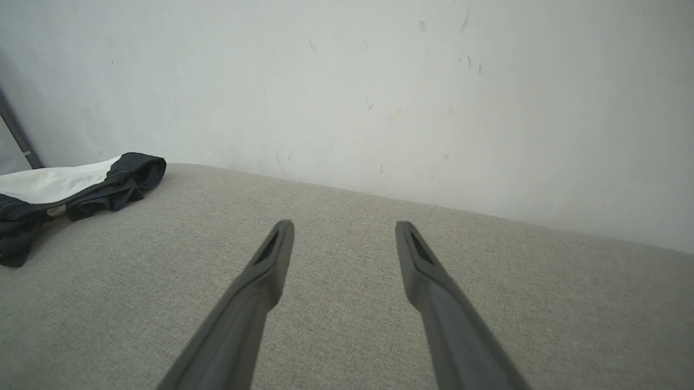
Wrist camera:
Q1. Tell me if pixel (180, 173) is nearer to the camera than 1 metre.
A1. Yes

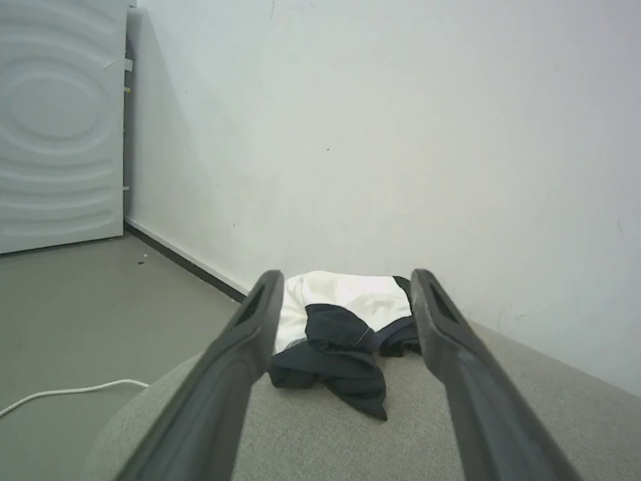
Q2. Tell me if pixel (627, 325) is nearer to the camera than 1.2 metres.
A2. Yes

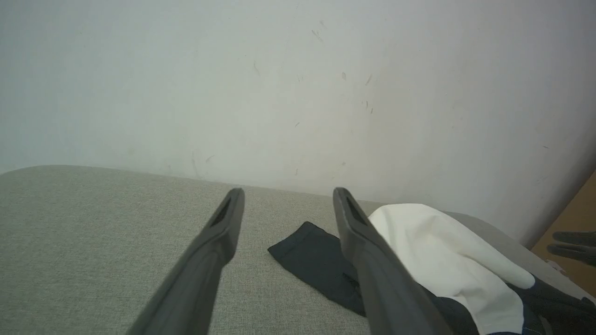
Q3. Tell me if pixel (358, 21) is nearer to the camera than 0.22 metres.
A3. No

